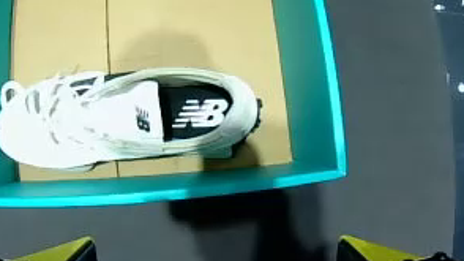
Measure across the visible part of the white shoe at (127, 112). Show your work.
Real span ~ 8.3 cm
Endpoints: (124, 74), (133, 161)
Apparent span = sqrt((133 - 124)**2 + (161 - 74)**2) = 87 px
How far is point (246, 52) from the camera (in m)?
0.405
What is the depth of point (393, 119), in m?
0.421
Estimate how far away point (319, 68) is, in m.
0.288
